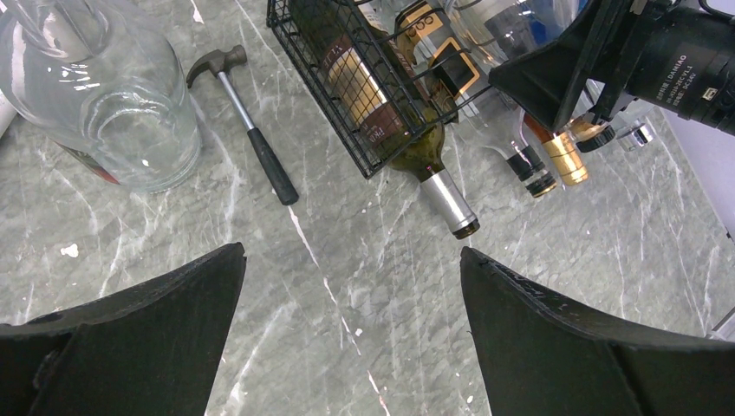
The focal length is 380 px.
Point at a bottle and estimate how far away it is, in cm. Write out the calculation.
Location: (363, 87)
Edges: (359, 132), (424, 89)
Size in the image = √((424 − 359)² + (132 − 89)²) = 78 px
Actual size ≈ 7.3 cm
Depth = focal length × actual size / size in the image = 380 × 7.3 / 78 = 35.6 cm
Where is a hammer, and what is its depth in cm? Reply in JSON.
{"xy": [217, 61], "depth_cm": 36.0}
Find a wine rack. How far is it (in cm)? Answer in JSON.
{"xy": [325, 94], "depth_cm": 39.7}
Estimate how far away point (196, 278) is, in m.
0.108
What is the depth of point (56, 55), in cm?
18.5
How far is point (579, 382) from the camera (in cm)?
6.7
